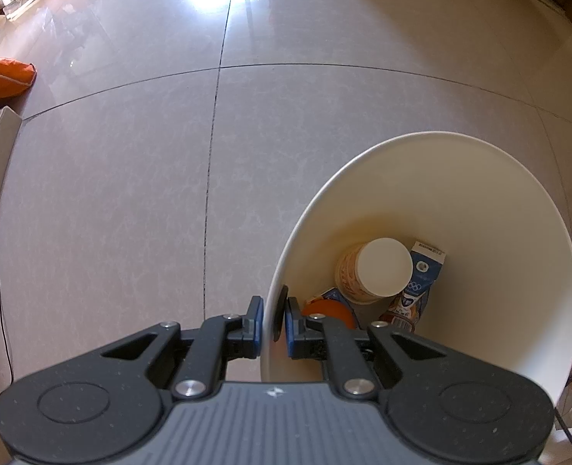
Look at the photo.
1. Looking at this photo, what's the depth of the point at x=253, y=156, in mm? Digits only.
416
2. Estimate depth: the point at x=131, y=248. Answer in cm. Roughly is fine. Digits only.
38
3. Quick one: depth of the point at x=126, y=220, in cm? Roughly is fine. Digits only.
39
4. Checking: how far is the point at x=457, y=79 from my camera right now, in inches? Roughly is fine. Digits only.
19
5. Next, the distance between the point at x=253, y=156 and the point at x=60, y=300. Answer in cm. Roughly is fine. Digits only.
39
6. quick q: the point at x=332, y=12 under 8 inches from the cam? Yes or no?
No
